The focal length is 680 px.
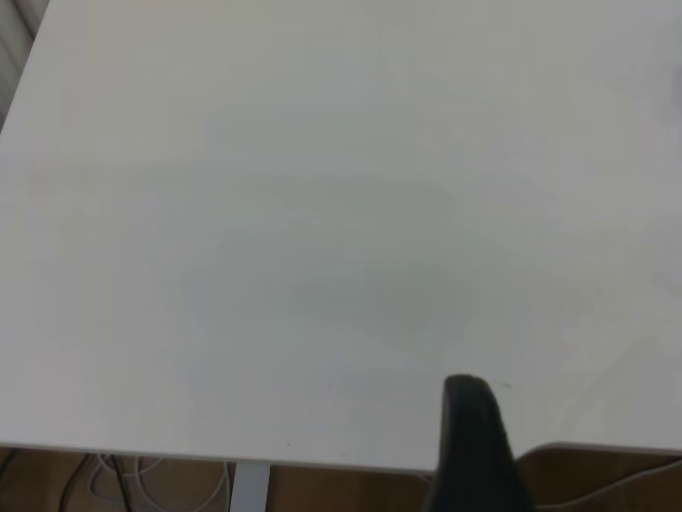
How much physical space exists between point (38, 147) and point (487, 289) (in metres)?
0.382

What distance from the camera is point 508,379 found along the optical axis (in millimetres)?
469

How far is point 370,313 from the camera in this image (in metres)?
0.495

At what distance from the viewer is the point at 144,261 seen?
52.2 cm

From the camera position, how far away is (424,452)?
0.318 feet

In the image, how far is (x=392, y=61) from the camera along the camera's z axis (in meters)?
0.602

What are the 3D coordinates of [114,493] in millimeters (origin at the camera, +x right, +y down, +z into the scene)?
(-414, 437, 1260)

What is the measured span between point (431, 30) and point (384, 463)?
384 mm

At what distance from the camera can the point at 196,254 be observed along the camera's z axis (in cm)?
52.3

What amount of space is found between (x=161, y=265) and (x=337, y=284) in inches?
5.28

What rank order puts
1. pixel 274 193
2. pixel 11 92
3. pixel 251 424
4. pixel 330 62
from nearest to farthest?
pixel 251 424 < pixel 274 193 < pixel 330 62 < pixel 11 92

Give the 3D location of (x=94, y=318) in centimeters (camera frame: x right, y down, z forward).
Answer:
(-17.9, 4.6, 50.2)

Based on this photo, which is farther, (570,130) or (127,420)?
(570,130)

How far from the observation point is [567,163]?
0.548 m

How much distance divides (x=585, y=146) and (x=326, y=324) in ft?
0.852

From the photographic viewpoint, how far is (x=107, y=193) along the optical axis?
55.0 centimetres

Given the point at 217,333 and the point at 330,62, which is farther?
the point at 330,62

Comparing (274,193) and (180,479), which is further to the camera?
(180,479)

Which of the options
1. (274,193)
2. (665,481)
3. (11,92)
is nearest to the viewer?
(274,193)

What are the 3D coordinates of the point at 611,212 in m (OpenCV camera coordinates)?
(0.209, -0.033, 0.526)

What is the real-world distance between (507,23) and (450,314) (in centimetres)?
29.0

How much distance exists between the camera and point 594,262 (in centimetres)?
50.7

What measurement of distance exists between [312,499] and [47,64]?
0.885m
